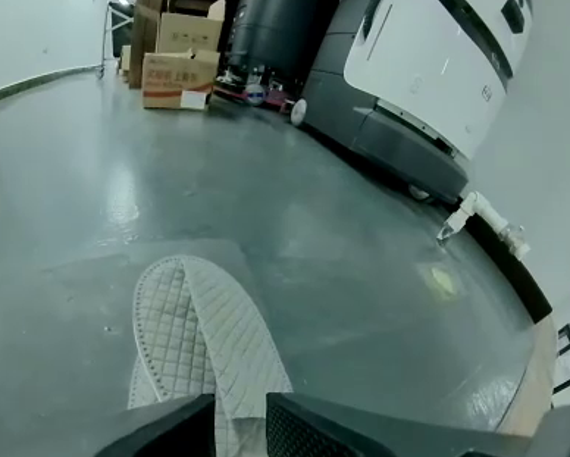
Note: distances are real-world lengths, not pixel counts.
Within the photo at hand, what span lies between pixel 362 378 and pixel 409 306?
0.574 ft

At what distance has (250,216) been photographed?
0.352 m

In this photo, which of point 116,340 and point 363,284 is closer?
point 116,340

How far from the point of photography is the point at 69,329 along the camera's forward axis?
0.123 meters

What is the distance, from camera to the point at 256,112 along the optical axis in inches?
45.30

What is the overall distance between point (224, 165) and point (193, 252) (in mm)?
288

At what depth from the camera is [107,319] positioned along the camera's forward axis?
5.76 inches

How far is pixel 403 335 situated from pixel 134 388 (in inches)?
12.56

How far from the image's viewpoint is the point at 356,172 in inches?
30.84

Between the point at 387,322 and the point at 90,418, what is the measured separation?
340 millimetres

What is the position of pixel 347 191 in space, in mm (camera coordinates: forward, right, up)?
(599, 162, 98)

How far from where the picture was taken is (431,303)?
356 millimetres

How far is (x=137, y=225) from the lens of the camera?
0.837ft

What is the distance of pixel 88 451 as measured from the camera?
0.061 meters

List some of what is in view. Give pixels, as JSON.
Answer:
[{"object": "white quilted slipper", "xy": [204, 331]}]

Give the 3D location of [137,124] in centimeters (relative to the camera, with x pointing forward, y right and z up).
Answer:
(58.9, -42.9, 34.8)

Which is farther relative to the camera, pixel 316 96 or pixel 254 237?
pixel 316 96

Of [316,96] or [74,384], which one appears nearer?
[74,384]
